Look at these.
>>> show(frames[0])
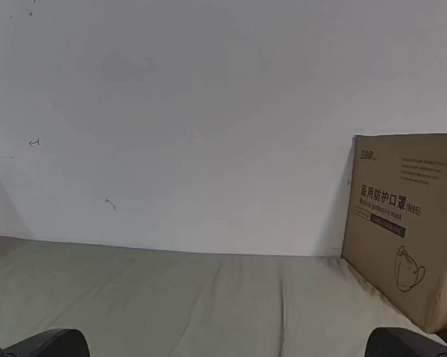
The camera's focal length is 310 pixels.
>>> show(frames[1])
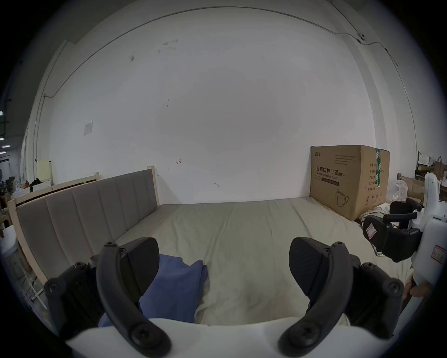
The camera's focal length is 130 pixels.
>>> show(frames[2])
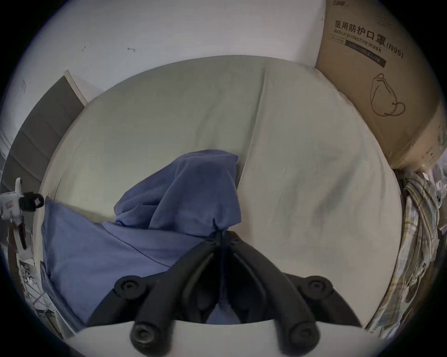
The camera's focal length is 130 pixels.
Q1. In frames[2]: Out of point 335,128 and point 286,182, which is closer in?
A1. Point 286,182 is closer to the camera.

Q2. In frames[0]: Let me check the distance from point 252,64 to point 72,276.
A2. It's about 0.937 metres.

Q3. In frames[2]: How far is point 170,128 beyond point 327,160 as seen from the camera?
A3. Something like 0.045 metres.

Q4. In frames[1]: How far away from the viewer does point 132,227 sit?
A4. About 0.723 metres.

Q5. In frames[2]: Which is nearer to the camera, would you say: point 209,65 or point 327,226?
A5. Point 327,226 is nearer.

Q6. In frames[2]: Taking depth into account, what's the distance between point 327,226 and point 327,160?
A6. I get 0.094 metres.

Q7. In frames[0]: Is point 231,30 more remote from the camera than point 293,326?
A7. Yes

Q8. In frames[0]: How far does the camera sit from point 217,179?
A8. I'd say 1.124 metres.

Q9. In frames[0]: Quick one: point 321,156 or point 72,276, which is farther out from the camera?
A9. Point 321,156, it's more distant.

